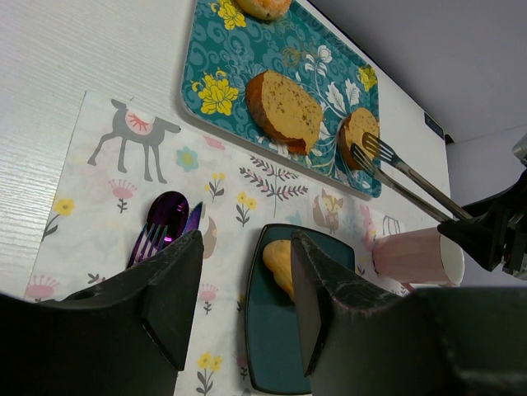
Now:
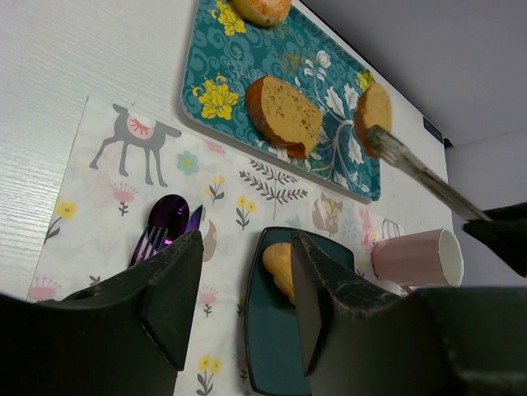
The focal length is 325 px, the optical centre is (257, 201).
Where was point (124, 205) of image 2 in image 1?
[123, 202]
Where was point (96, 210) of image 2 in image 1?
[95, 207]
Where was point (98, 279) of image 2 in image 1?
[97, 277]
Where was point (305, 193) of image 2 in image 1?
[305, 189]
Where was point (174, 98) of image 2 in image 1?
[173, 93]
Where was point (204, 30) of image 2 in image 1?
[204, 24]
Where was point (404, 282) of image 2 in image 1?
[405, 279]
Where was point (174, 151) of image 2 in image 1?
[173, 147]
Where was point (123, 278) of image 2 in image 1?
on the gripper
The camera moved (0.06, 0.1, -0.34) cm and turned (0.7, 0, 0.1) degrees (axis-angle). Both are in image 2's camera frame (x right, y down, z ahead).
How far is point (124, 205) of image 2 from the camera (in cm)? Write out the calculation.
Match in image 1: (123, 202)
Lens distortion: small
With the camera's turn undone = (123, 202) rotated by (-0.7, 0, -0.1) degrees = (123, 206)
Shift in x = 123 - 124 = -1 px, too small to triangulate
Depth ≈ 29.3 cm
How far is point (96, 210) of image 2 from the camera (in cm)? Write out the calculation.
Match in image 1: (95, 207)
Lens distortion: small
With the camera's turn undone = (95, 207) rotated by (-0.7, 0, -0.1) degrees = (95, 211)
Shift in x = 95 - 96 = -1 px, too small to triangulate
Depth ≈ 27.7 cm
